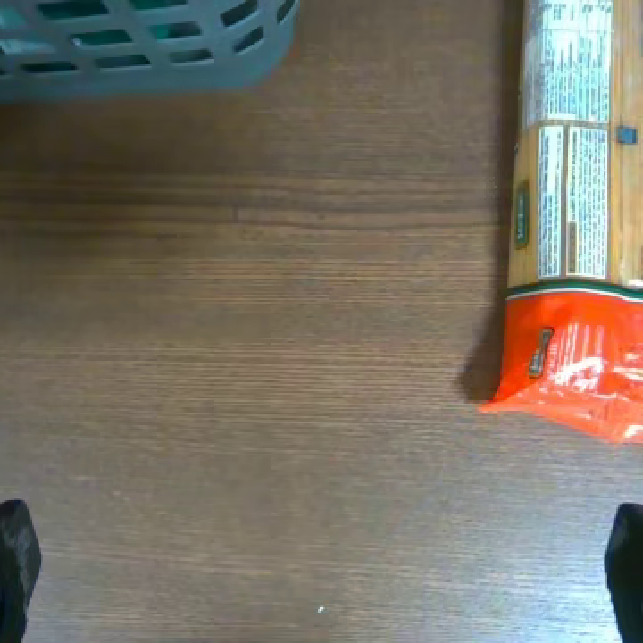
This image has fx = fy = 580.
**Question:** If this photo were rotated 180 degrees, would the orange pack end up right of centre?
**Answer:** no

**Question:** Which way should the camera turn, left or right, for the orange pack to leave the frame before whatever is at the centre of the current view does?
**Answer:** left

